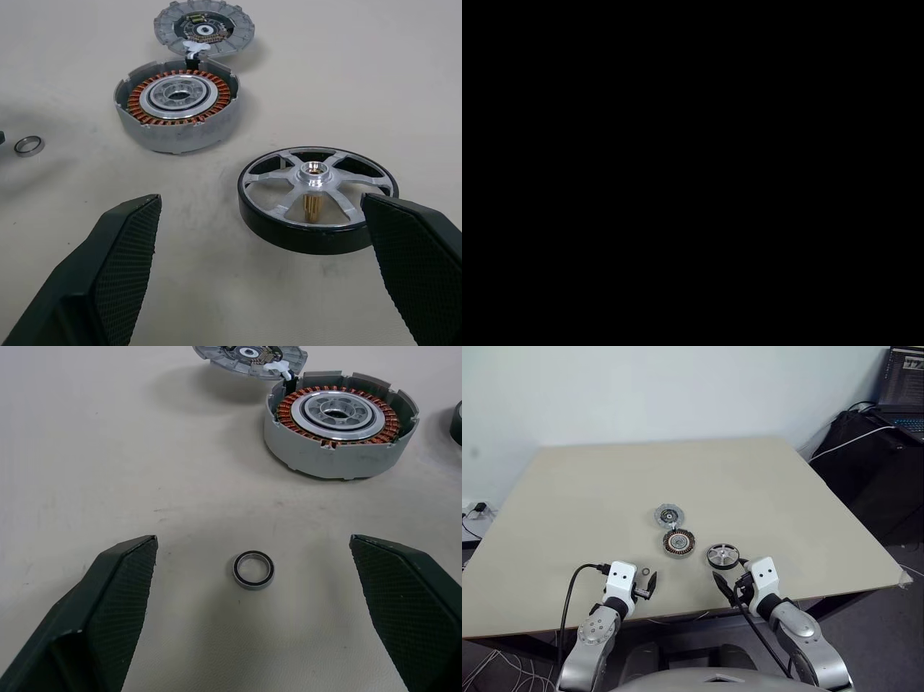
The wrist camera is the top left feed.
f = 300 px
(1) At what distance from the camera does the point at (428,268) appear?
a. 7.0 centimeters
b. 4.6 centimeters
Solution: a
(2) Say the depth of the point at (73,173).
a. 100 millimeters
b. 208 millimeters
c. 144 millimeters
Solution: b
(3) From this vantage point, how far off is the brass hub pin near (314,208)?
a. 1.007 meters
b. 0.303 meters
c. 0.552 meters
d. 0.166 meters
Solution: d
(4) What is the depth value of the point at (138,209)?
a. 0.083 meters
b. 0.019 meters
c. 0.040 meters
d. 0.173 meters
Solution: a
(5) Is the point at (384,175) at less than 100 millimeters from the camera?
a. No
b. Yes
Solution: a
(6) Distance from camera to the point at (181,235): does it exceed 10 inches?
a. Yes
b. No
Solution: b
